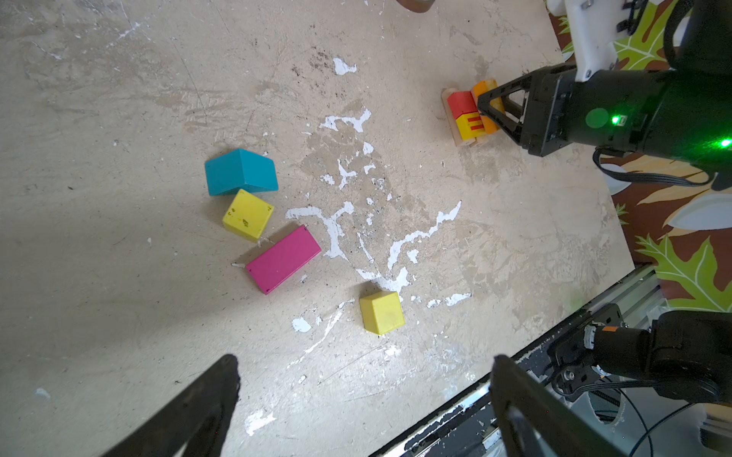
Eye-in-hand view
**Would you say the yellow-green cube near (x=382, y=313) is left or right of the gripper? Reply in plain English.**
To reach the yellow-green cube near (x=382, y=313), the hand has to go right.

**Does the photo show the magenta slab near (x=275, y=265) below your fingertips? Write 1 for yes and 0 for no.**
0.

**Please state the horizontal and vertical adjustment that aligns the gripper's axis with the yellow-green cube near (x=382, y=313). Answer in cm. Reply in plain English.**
In the gripper frame, pointing the fingers straight at the yellow-green cube near (x=382, y=313) calls for a shift of 1.9 centimetres right and 8.7 centimetres down.

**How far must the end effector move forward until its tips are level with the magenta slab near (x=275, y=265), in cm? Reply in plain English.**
Along the gripper's pointing direction, the magenta slab near (x=275, y=265) lies ahead of the fingertips by 12.3 centimetres.

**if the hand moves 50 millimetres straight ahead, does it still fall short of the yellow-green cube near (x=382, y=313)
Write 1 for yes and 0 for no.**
1

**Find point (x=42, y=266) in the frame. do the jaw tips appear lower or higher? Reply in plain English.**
In the frame, the jaw tips appear lower than point (x=42, y=266).

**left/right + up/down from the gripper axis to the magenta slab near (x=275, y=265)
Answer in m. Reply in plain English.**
The sideways and vertical offset from the gripper's axis to the magenta slab near (x=275, y=265) is 0.074 metres left and 0.040 metres down.

